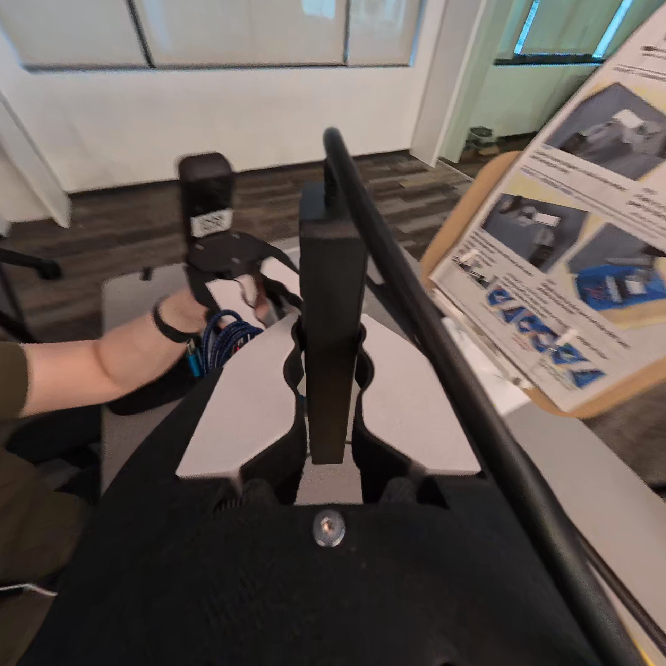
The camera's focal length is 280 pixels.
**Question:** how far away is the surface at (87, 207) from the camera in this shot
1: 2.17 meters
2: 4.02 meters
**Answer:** 1

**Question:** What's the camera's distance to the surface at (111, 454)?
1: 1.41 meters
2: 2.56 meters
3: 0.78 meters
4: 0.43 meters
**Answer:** 4

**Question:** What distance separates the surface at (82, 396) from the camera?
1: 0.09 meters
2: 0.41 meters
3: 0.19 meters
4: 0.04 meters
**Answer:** 2

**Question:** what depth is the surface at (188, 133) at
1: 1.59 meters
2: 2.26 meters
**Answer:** 2

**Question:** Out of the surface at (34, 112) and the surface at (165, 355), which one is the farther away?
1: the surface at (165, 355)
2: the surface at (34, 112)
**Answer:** 2

